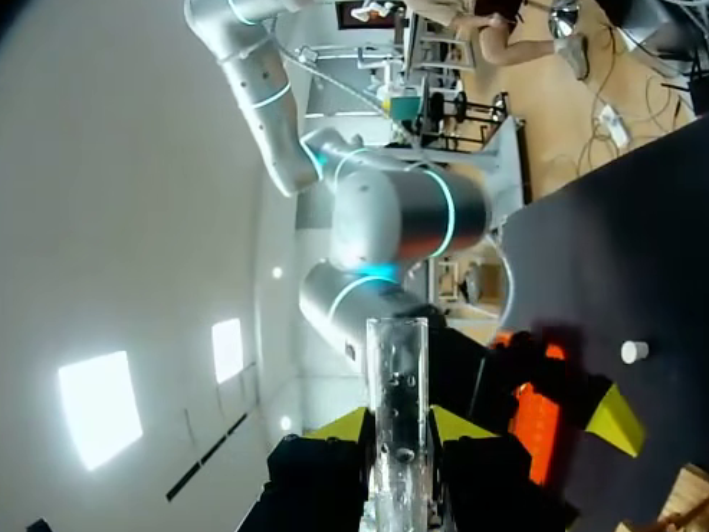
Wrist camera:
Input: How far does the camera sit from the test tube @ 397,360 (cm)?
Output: 11 cm
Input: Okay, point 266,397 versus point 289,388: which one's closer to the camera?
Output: point 266,397
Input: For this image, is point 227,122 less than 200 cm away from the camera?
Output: no
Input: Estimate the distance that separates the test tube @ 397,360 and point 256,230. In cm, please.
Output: 402 cm
